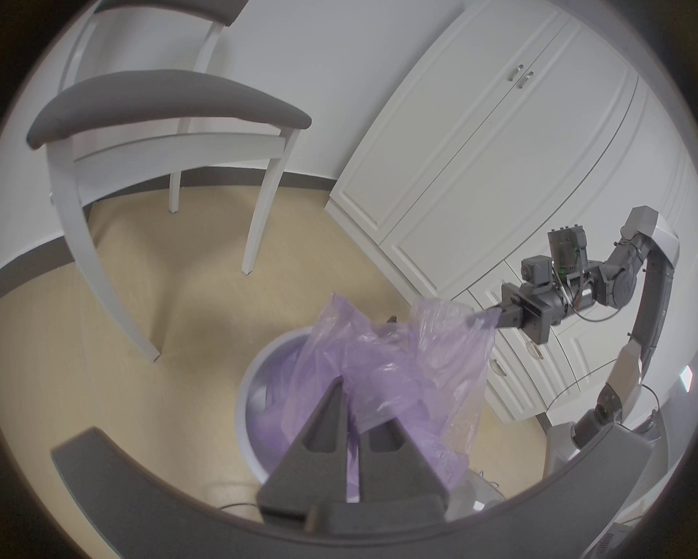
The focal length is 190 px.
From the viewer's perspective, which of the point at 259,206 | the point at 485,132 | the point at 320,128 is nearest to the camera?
the point at 259,206

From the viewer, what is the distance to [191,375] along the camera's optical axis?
11.51 inches

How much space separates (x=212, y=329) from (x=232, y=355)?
7.7cm

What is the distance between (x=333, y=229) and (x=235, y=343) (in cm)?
70.4

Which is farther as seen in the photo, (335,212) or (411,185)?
(335,212)

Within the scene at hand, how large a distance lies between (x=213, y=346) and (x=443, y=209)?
0.847 m

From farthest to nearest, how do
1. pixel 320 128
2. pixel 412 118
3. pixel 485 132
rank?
pixel 320 128
pixel 412 118
pixel 485 132

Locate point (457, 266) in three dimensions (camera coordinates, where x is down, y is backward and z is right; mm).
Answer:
(-58, -686, 427)

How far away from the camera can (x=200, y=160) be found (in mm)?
158

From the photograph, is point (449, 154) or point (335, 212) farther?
point (335, 212)

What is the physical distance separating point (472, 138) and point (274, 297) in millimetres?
872

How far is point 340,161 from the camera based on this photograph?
1.055 m

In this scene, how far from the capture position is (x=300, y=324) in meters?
0.518

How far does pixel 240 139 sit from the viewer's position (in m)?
0.190

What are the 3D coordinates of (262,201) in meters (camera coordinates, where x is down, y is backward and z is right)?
(-0.172, -0.368, -0.188)

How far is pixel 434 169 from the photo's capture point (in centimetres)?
62.8

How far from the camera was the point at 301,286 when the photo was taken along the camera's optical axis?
1.978 feet

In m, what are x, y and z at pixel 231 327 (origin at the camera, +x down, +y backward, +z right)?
(0.112, -0.403, -0.285)

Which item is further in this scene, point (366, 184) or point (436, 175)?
point (366, 184)

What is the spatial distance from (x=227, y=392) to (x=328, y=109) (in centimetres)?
113.0

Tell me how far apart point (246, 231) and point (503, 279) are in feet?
3.142

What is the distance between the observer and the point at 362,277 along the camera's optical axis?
0.813 meters

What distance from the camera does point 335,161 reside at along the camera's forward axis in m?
1.034
